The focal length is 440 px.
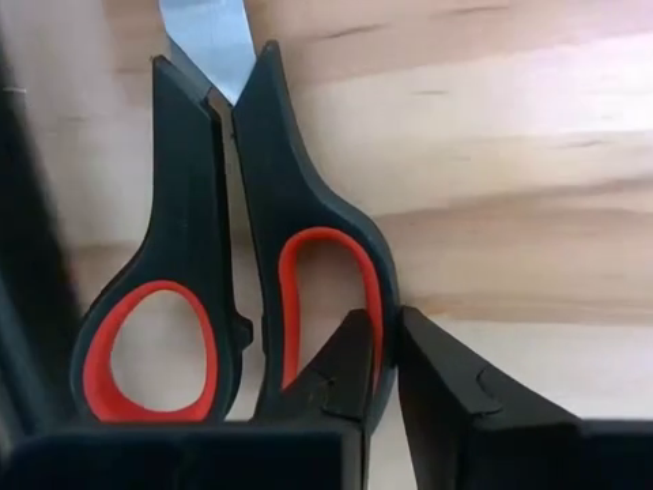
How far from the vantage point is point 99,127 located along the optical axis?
4.42 inches

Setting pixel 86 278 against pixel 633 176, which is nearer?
pixel 633 176

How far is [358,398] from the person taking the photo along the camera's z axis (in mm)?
63

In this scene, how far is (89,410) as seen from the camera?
0.333 ft

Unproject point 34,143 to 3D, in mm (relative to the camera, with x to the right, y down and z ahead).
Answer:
(-76, -27, 118)

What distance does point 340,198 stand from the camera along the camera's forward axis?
0.346 feet

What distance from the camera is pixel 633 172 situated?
0.09 m

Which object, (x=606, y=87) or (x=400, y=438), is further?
(x=400, y=438)

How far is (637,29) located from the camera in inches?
3.21

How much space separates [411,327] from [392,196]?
0.04 meters

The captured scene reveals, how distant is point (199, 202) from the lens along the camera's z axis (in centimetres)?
9.5

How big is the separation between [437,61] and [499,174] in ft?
0.10

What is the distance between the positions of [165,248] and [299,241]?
30 mm

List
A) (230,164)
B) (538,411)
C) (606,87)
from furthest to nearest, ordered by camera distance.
(230,164)
(606,87)
(538,411)

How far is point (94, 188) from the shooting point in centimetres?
11.7

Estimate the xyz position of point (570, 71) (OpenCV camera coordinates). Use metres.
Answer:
(0.050, -0.035, 0.087)

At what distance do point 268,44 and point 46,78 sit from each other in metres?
0.06
